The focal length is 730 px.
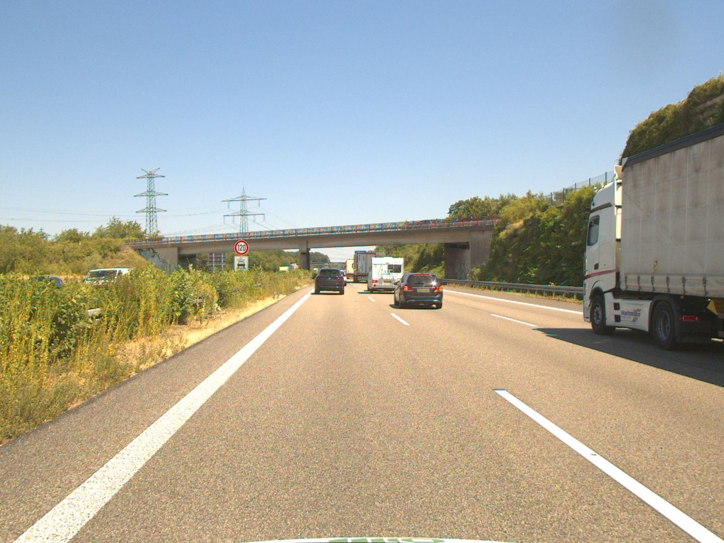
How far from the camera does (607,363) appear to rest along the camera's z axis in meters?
12.5

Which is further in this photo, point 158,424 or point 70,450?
point 158,424

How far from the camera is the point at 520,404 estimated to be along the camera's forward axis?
860 cm

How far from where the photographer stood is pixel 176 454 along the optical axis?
603 cm

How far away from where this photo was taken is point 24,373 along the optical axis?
803 centimetres

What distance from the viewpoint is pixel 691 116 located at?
47357 millimetres

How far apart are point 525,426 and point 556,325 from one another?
14.8 meters

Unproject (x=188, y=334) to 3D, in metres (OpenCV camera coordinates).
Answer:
(-4.01, 1.38, 16.73)

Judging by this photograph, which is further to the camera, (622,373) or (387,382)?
(622,373)

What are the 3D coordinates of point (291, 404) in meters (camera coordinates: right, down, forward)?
(-0.82, 1.45, 8.40)

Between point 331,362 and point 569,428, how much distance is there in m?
5.63

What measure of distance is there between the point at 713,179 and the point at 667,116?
134 ft

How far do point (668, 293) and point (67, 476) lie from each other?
44.6 ft

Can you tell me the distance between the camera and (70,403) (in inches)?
317

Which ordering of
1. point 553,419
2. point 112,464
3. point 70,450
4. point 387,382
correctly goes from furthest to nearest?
1. point 387,382
2. point 553,419
3. point 70,450
4. point 112,464

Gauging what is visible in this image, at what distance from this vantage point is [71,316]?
464 inches

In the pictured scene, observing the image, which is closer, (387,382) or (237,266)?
(387,382)

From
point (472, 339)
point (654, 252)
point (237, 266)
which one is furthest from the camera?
point (237, 266)

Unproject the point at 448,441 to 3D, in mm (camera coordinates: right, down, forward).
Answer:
(774, 1463, 6603)

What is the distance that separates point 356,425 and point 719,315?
908 cm

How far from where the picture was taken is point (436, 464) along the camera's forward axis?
5828mm

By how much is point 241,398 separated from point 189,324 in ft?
39.2

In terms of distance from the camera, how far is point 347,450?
625 cm
